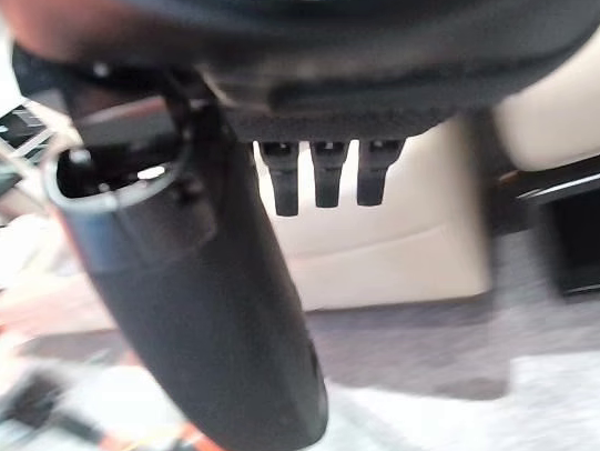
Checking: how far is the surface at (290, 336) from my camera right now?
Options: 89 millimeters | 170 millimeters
89 millimeters
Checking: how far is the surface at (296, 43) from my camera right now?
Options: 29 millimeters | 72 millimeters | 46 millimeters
46 millimeters
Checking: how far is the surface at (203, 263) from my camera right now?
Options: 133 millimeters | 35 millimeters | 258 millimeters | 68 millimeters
68 millimeters
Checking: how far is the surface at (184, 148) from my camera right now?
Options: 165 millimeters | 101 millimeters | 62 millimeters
62 millimeters
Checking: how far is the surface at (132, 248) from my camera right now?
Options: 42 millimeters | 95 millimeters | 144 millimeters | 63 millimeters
63 millimeters
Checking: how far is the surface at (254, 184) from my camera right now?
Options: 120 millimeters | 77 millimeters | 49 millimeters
77 millimeters
